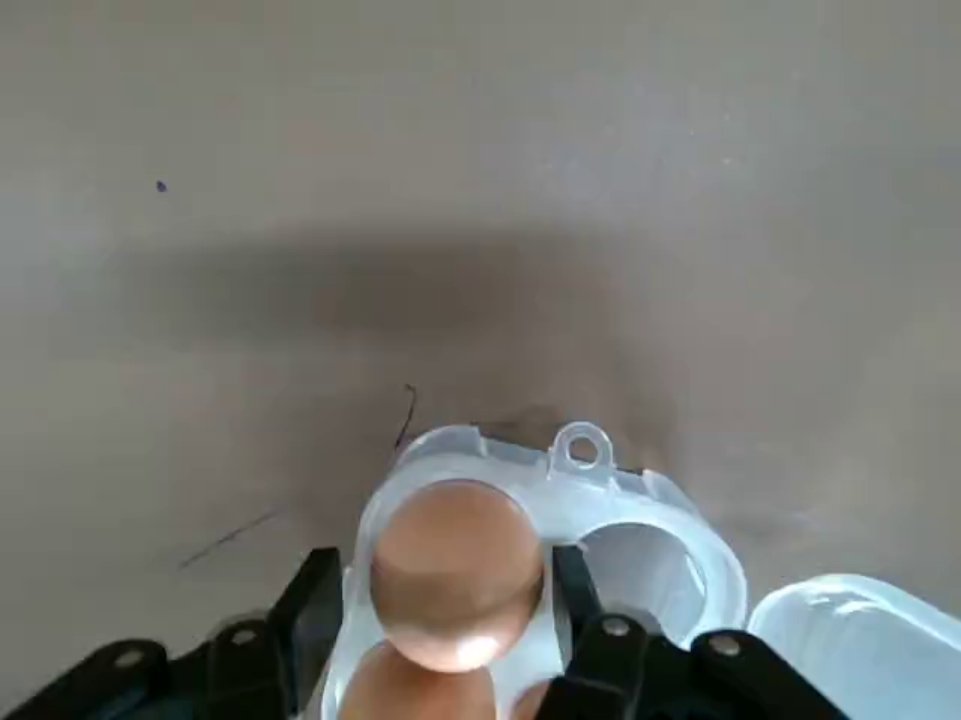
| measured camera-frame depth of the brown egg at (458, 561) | 0.132 metres. |
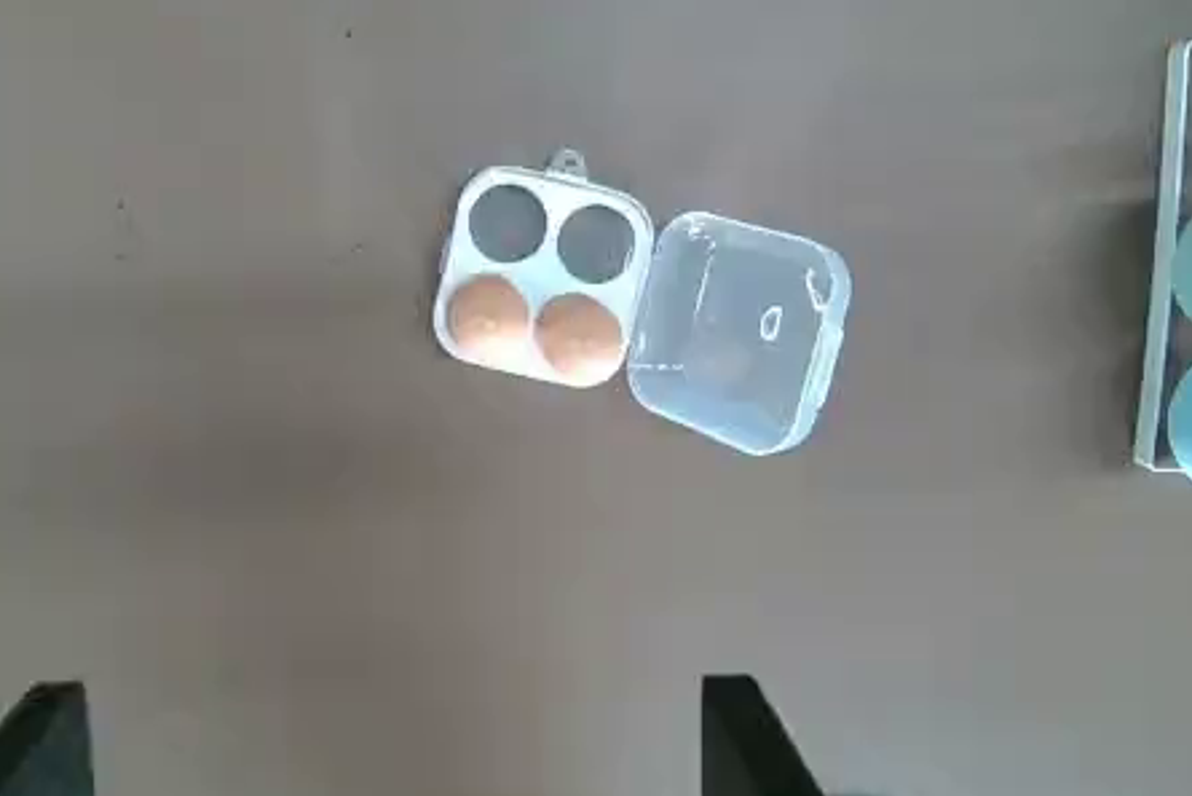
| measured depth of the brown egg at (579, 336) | 0.525 metres. |
